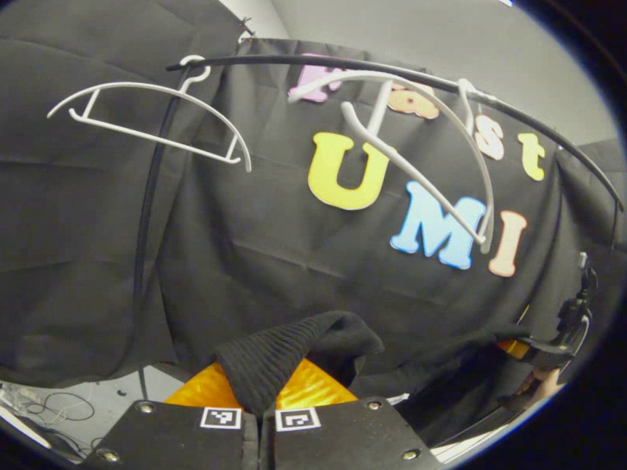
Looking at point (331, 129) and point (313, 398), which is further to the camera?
point (331, 129)

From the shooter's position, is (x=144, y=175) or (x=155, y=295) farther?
(x=155, y=295)

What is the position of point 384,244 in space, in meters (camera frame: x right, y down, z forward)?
(0.272, 0.041, 0.927)

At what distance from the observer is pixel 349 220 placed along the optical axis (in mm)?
934

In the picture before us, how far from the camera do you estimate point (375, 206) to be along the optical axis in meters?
0.928

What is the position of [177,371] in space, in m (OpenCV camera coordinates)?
(-0.655, 0.843, 0.989)

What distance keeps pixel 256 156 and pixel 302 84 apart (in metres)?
0.475

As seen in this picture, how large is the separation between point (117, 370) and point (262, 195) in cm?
119.9

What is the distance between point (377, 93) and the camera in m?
0.949

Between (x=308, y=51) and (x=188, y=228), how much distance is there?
1203 mm

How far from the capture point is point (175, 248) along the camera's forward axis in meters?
0.978

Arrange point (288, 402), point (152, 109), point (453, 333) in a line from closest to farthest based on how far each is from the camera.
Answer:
point (288, 402) → point (152, 109) → point (453, 333)

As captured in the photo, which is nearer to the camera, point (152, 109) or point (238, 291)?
point (152, 109)

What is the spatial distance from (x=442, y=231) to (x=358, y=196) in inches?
15.13

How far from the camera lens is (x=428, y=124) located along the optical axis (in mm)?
922

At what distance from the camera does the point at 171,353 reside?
106.8 cm

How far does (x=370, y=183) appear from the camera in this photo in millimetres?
927

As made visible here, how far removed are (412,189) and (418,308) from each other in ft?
1.747

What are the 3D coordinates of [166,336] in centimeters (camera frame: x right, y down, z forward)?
(-72.7, 62.5, 104.1)

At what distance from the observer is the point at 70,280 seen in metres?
0.530

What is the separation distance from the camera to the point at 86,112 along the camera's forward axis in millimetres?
216

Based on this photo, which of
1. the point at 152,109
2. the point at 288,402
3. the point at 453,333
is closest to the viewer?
the point at 288,402

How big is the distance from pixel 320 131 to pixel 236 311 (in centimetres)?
91.6
